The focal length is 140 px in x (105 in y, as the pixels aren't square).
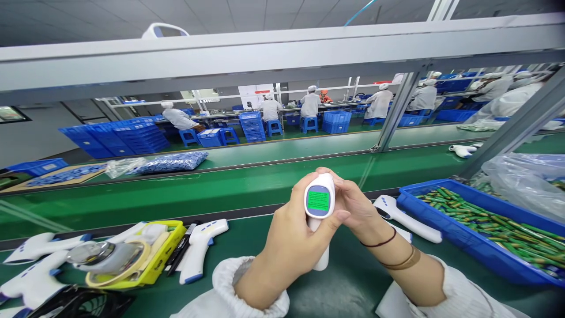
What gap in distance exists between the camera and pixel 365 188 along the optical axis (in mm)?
1001

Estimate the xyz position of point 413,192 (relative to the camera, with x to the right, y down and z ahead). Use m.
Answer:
(0.413, 0.129, 0.413)

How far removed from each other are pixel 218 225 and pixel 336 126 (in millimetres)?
3768

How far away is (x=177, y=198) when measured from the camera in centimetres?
53.4

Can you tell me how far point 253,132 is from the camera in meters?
3.276

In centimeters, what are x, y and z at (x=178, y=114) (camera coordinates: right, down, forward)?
(-239.9, -147.9, 331.8)

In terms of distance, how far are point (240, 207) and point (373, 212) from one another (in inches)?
16.50

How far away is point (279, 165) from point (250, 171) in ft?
0.451

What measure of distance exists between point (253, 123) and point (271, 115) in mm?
812

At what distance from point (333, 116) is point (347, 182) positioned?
147.58 inches

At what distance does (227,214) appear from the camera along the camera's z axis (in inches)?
16.48

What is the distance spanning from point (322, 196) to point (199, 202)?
1.700ft

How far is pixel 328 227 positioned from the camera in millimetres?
145

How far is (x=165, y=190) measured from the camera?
56.1cm

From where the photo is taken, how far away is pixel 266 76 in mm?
647

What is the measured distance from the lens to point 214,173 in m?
0.623

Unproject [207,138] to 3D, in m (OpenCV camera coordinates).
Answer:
(-1.689, -0.714, 3.345)

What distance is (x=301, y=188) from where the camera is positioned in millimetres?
166
